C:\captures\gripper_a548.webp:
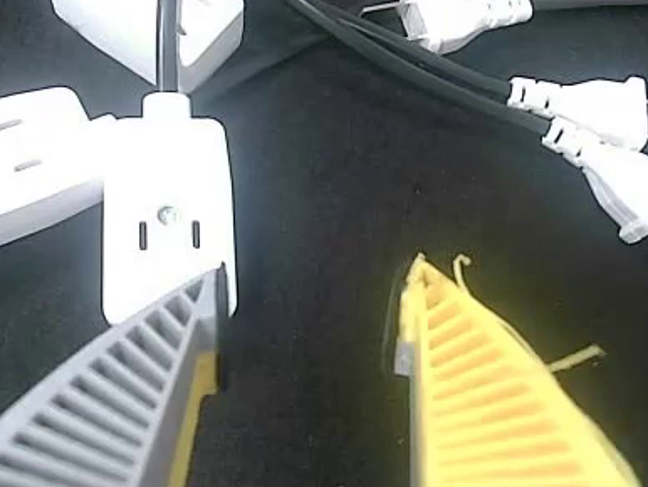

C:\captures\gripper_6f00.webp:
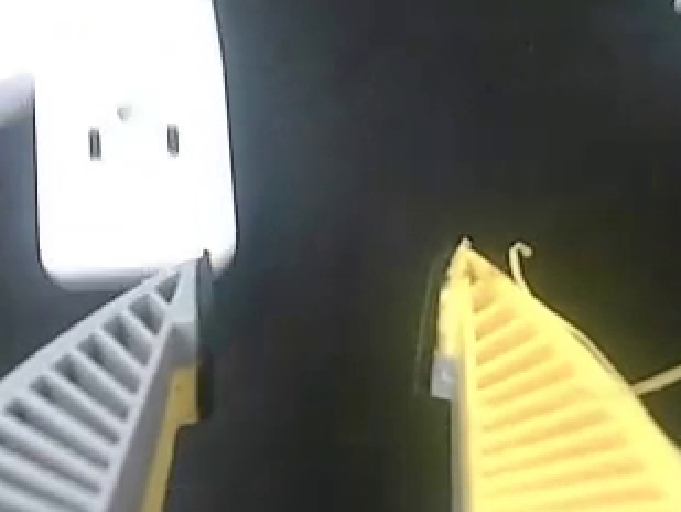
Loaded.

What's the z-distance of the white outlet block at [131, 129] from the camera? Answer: Approximately 15 centimeters.
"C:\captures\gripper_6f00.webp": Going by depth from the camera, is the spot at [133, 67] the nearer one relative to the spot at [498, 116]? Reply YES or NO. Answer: YES
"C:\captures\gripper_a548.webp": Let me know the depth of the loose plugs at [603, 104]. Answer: I'd estimate 22 centimeters.
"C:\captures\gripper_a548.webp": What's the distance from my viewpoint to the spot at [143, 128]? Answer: I'd say 18 centimeters.
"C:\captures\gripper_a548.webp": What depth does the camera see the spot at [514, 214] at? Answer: I'd say 21 centimeters.
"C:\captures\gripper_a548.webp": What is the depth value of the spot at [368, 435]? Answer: The spot at [368, 435] sits about 18 centimeters away.
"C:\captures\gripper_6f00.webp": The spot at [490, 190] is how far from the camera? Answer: Estimated at 18 centimeters.
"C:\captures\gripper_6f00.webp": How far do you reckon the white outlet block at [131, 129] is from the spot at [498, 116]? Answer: It comes to 7 centimeters.
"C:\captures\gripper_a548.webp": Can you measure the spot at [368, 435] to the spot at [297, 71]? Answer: 10 centimeters or so.
